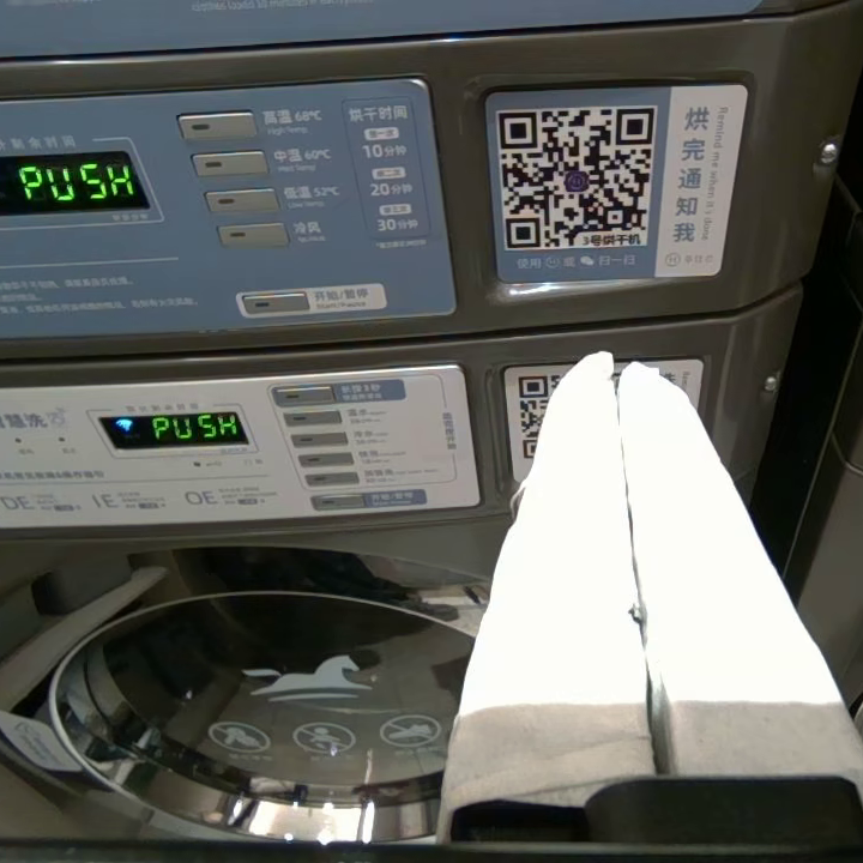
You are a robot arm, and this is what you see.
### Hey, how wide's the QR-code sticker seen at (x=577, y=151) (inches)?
about 2.4 inches

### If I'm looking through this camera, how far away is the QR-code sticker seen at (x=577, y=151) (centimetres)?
about 30.7 centimetres

